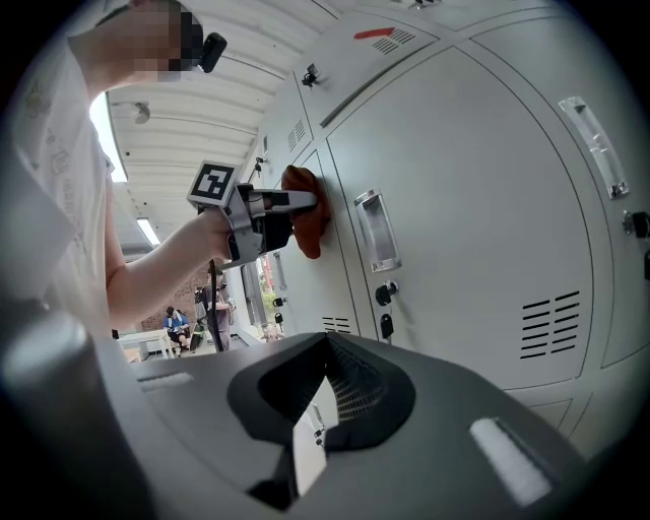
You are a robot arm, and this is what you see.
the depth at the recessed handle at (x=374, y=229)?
18.9 centimeters.
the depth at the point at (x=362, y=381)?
6.7 centimeters.
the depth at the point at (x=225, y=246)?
20.1 centimeters.
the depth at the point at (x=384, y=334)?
14.7 centimeters.
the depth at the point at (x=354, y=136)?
19.2 centimeters.
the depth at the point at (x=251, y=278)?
301.9 centimeters.
